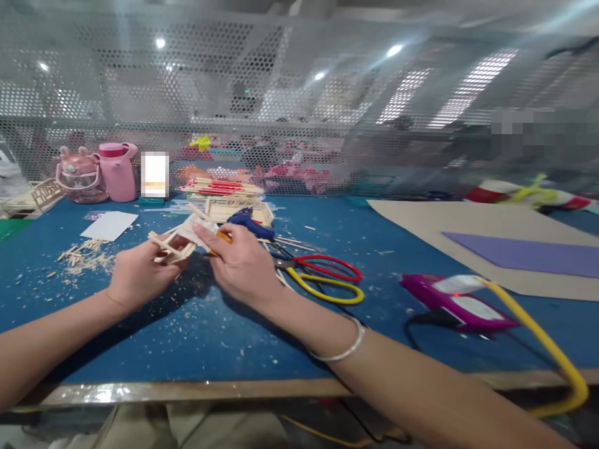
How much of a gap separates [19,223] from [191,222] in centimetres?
47.7

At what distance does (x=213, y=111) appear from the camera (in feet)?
1.53

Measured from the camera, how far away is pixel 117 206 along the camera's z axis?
39.8 centimetres

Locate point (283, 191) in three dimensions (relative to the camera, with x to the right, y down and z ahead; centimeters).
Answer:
(-4.4, -14.6, 73.3)

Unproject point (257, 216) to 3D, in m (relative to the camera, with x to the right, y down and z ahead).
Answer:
(-0.094, -0.028, 0.537)

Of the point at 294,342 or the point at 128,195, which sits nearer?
the point at 294,342

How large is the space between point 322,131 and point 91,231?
68.5cm

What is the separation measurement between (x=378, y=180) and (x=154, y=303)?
900 millimetres

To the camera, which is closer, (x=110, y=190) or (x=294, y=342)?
(x=294, y=342)

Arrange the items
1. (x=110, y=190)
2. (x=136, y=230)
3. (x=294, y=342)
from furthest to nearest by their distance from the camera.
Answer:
(x=110, y=190) > (x=136, y=230) > (x=294, y=342)

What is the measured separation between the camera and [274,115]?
539 millimetres

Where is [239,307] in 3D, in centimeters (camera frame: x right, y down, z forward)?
(-7.4, 15.6, 28.5)

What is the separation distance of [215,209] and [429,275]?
1.335 ft

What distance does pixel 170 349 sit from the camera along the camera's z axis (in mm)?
191

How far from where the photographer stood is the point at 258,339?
257mm

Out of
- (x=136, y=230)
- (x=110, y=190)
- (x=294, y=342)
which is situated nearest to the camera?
(x=294, y=342)

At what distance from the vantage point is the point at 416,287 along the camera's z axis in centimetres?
45.2

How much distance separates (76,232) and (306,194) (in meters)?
0.71

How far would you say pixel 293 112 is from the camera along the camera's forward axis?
557 mm

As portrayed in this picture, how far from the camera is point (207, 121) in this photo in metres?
0.47

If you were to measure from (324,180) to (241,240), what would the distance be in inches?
26.41

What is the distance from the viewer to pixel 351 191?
861 mm
